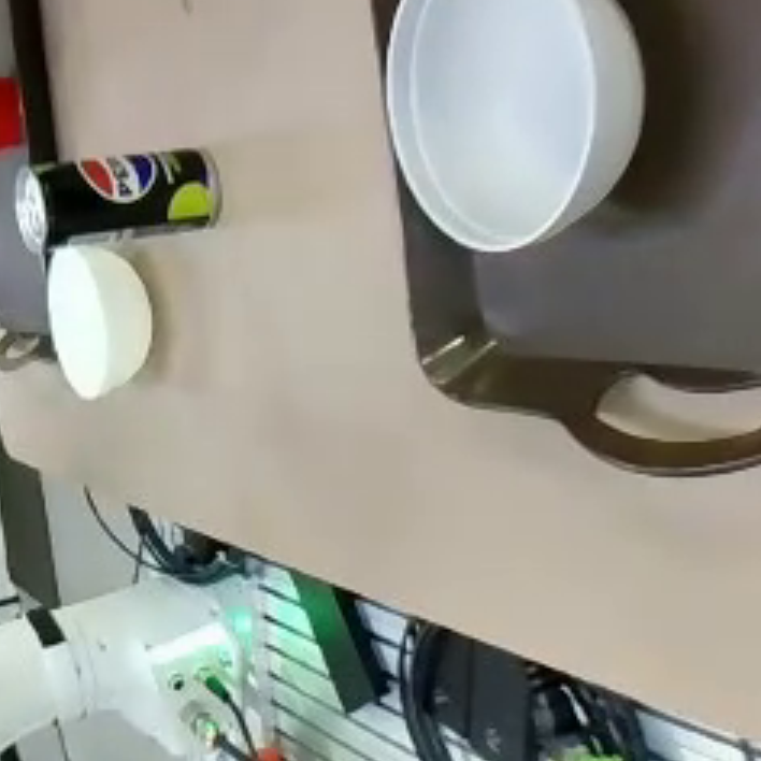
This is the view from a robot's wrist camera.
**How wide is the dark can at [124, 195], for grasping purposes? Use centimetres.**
approx. 4.8 cm

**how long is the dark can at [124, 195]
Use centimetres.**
approx. 12.3 cm

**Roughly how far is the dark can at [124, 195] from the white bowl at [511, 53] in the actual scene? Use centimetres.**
approx. 30.0 cm

